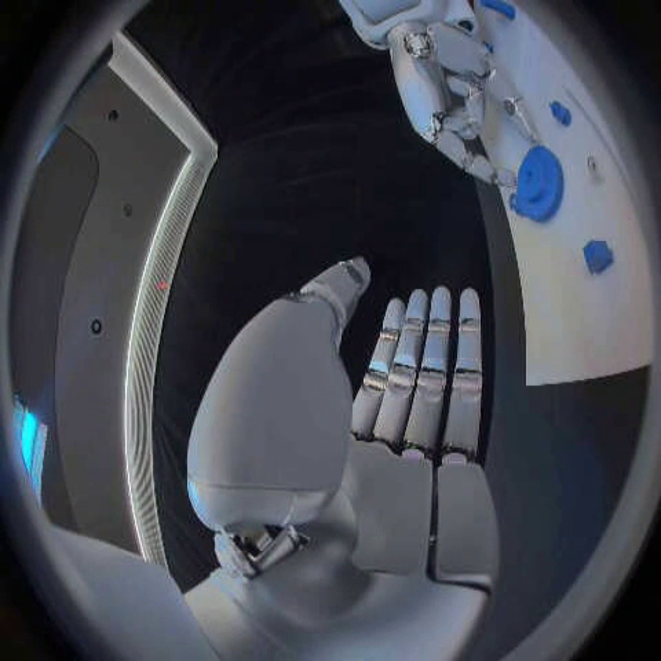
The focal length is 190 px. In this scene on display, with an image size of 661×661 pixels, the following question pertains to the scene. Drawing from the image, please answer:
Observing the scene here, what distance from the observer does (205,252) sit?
93.5cm

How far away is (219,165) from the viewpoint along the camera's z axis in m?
1.120

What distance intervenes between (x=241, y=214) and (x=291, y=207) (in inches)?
13.03

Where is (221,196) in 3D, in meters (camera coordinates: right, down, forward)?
(-0.756, -0.724, 1.006)

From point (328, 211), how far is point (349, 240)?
0.164m

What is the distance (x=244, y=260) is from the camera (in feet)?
2.707

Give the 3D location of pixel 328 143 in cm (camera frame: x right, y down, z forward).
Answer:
(-2.6, -80.4, 82.0)

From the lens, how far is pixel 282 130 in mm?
962

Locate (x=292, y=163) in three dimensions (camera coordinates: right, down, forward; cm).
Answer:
(-22.4, -73.8, 86.4)

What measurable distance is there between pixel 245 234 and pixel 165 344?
800 millimetres

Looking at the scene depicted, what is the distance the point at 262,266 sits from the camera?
2.582ft

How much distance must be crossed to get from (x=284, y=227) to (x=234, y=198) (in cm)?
49.2

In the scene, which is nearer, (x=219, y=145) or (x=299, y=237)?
(x=299, y=237)

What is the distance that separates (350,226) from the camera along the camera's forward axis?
69.5 cm

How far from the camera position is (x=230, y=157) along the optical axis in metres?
1.090

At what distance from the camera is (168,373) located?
2.897 feet

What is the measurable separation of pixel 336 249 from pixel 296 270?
0.173 metres

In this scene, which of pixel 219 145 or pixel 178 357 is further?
pixel 219 145

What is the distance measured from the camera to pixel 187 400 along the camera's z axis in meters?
0.803

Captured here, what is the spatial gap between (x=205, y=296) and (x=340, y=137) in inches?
39.58

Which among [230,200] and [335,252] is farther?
[230,200]
